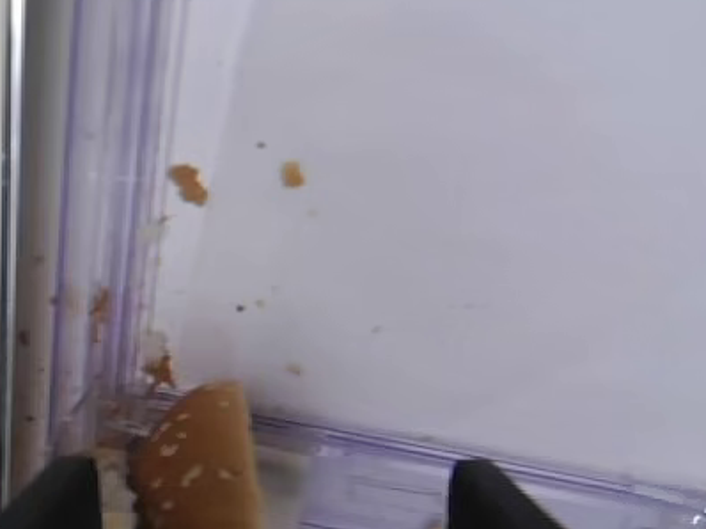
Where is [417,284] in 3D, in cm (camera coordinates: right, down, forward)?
(1.5, 0.5, 20.9)

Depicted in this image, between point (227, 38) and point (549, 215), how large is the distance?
3.24 inches

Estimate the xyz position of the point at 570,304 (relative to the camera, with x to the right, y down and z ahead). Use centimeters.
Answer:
(5.1, 1.0, 21.0)

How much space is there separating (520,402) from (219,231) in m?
0.086

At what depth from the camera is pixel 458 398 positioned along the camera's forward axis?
0.722 ft

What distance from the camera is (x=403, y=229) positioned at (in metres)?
0.204

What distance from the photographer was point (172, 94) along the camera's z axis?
0.194 meters

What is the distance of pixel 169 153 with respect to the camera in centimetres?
19.9

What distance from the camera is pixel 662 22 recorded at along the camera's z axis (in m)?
0.186

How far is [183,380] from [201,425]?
4.5 cm

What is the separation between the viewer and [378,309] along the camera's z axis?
0.696 feet

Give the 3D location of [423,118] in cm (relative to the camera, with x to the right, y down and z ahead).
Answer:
(1.5, -3.2, 19.4)

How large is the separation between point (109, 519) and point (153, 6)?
0.108 meters

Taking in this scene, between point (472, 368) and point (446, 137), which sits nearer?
point (446, 137)

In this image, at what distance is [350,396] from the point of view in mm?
221

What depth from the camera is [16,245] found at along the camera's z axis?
8.17 inches

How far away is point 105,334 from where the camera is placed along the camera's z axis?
0.710 ft

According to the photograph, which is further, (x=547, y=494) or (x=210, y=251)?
(x=547, y=494)

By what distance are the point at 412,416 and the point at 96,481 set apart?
4.84 inches
